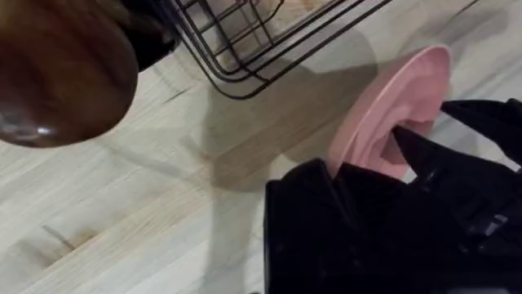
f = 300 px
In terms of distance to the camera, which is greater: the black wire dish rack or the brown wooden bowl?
black wire dish rack
